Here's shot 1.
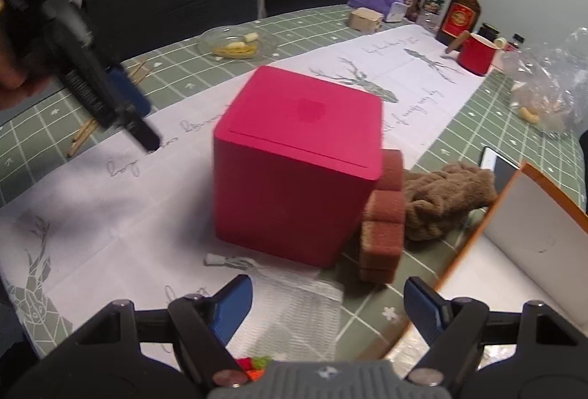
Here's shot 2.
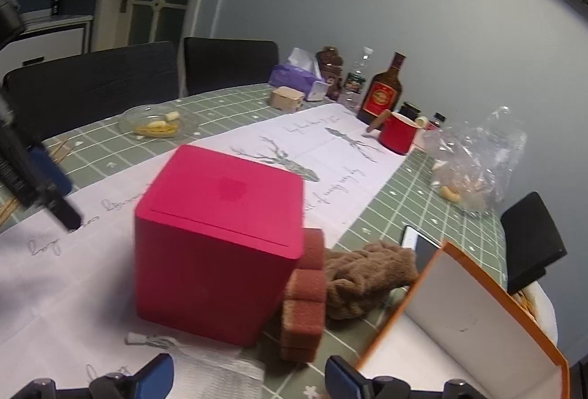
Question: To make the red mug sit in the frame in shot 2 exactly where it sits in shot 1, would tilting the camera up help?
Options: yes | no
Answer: no

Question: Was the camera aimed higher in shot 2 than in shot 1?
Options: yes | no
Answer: yes

